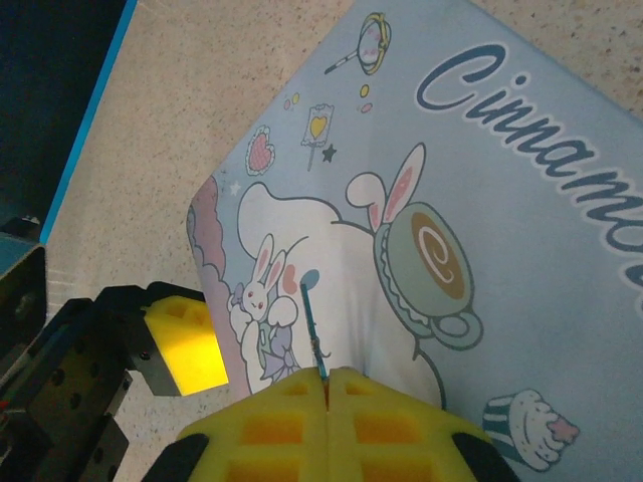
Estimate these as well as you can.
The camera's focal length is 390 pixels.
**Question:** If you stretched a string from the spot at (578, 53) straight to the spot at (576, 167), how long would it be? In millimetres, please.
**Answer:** 112 mm

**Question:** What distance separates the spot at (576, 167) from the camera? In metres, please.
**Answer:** 0.077 m

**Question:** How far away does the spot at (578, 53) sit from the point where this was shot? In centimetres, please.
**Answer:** 15.5 cm

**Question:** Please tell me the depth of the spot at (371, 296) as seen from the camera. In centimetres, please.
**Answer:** 10.1 cm

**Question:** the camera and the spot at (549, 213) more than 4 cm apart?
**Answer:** yes

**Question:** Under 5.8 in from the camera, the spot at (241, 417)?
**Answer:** yes

